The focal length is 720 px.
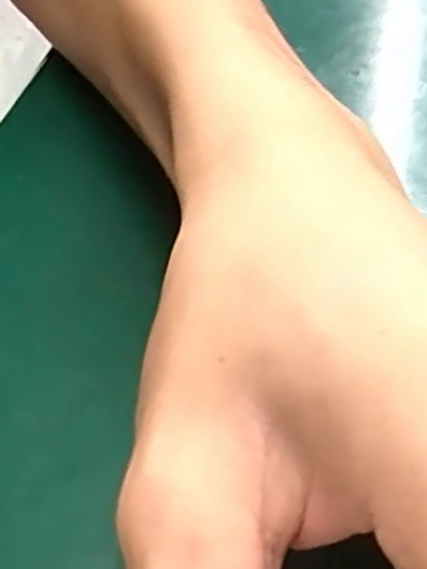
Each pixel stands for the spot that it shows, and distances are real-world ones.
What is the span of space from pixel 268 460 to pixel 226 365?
0.62 inches

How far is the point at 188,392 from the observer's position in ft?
0.360

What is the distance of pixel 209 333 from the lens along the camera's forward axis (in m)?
0.114

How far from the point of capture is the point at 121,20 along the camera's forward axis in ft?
0.660

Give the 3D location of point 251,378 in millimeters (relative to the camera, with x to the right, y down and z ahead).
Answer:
(6, 14, 104)

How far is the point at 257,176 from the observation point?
14.0cm

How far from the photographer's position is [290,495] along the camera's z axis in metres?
0.099

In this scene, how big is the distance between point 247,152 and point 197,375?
0.053 metres

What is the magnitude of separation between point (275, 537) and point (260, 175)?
0.069 m

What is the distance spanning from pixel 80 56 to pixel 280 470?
0.184 metres

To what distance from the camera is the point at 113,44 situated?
0.683 feet

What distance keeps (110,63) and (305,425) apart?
149mm

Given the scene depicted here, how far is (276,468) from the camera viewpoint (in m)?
0.100

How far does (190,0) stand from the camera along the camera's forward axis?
7.29 inches

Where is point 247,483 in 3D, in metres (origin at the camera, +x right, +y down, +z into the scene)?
(0.005, 0.028, 0.100)

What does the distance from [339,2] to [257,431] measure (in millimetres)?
255

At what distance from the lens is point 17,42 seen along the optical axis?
181.0 cm

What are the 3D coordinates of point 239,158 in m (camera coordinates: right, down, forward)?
(0.005, -0.024, 0.144)
